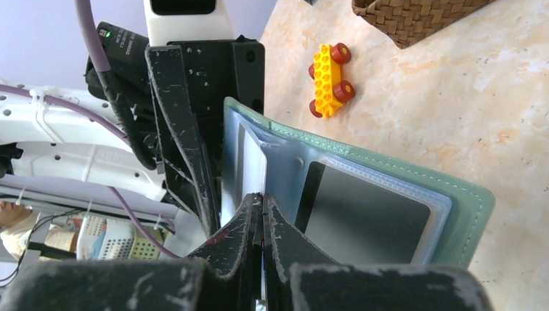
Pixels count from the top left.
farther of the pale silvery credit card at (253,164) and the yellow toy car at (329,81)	the yellow toy car
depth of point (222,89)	21.8 cm
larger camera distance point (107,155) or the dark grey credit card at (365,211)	point (107,155)
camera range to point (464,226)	9.6 cm
